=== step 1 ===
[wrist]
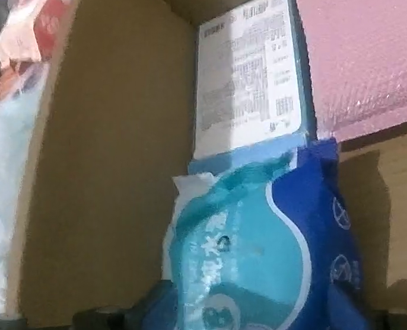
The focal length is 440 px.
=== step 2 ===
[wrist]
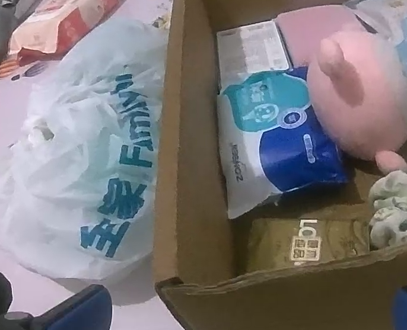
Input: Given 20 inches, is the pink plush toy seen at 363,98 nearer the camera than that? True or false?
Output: True
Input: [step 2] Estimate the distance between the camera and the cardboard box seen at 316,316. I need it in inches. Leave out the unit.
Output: 7
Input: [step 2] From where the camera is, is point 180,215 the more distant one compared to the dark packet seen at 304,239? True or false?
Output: False
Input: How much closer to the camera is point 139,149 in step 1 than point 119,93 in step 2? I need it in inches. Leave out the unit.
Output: 4
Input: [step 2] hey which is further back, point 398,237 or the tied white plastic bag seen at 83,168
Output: tied white plastic bag seen at 83,168
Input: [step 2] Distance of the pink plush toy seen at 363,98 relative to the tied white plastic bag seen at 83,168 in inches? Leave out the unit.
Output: 7
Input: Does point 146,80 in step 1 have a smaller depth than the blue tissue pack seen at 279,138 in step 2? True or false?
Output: True
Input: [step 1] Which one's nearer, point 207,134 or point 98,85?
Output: point 98,85
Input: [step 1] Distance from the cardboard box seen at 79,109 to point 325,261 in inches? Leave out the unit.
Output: 5
